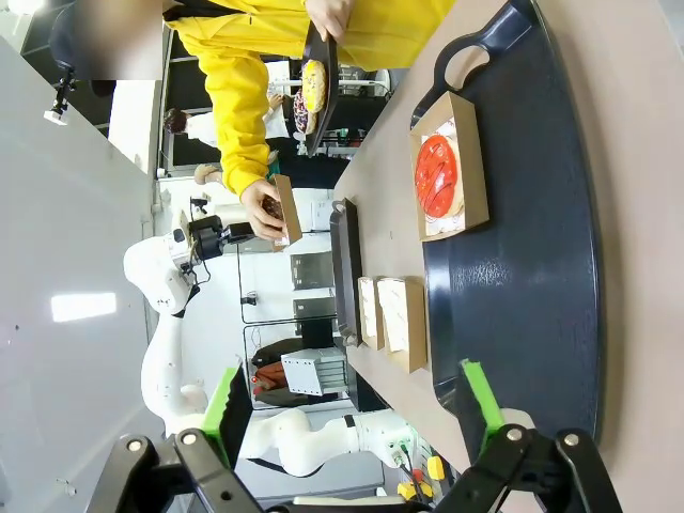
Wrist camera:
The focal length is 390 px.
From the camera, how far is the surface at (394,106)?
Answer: about 63 cm
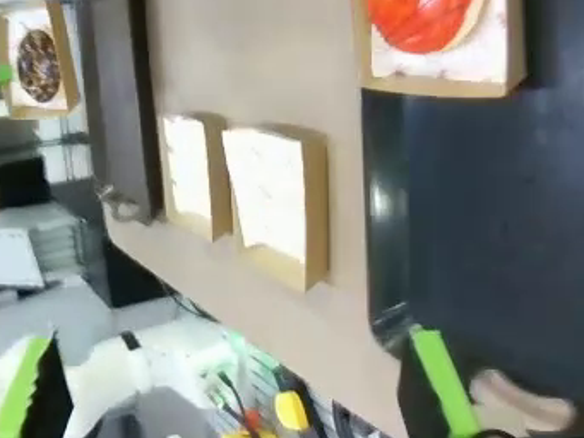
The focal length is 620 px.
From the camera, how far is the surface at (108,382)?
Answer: about 102 cm
